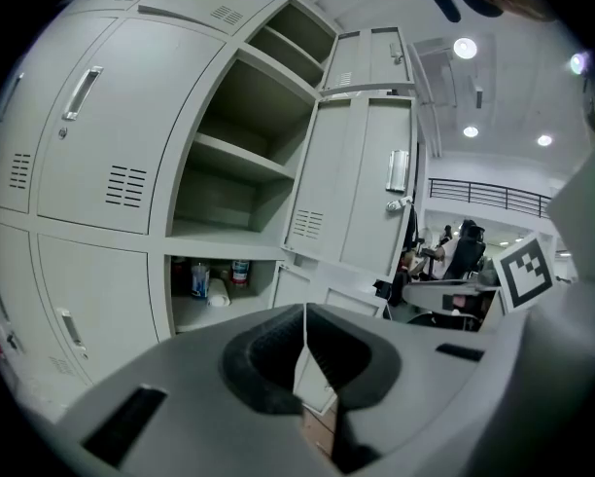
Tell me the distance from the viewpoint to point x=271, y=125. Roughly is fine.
50 centimeters.
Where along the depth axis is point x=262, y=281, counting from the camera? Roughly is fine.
53 centimeters.
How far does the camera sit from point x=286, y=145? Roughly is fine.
51 centimeters.
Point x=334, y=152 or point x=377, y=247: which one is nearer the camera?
Point x=377, y=247.
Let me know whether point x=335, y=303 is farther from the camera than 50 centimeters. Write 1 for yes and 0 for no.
0
